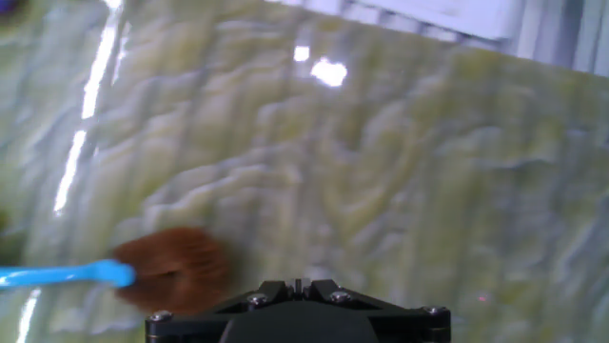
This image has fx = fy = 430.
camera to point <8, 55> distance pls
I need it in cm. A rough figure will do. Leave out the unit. 41
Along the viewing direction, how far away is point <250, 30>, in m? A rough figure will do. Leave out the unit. 0.42
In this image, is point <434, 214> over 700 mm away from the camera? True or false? false
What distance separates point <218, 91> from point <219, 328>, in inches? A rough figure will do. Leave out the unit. 13
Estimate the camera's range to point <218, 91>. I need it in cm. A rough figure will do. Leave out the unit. 41
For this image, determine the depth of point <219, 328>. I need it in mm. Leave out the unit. 115
